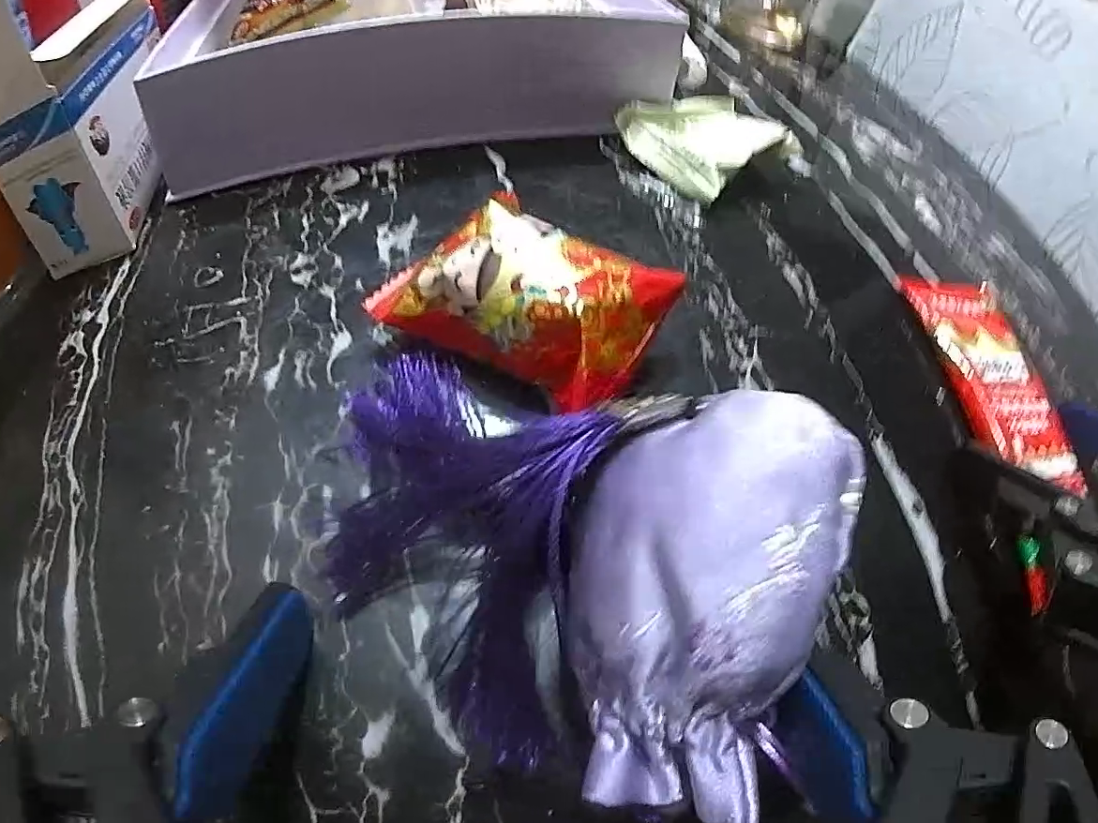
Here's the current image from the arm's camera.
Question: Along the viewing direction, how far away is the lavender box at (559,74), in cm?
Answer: 19.6cm

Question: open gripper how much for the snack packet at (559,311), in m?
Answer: 0.037m

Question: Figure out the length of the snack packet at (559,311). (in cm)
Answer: 5.7cm

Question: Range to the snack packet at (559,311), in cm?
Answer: 12.7cm

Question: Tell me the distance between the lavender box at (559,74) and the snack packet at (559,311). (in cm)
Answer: 13.4cm

